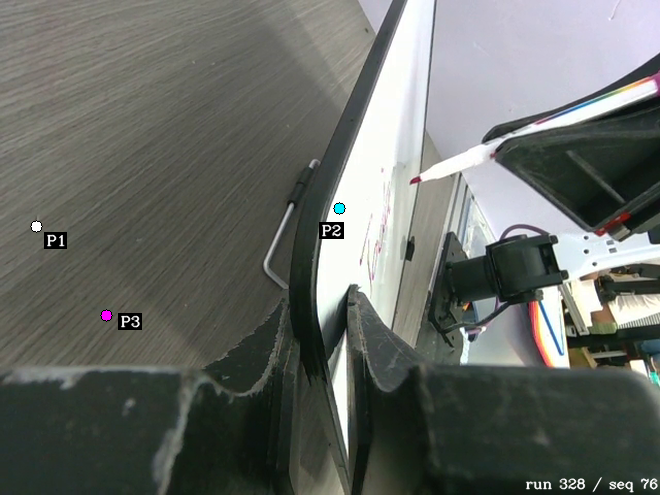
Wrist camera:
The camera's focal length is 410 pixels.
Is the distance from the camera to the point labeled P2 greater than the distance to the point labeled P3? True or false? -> False
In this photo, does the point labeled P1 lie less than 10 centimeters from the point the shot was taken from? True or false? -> False
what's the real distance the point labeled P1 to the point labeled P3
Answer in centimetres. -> Approx. 5.8 centimeters
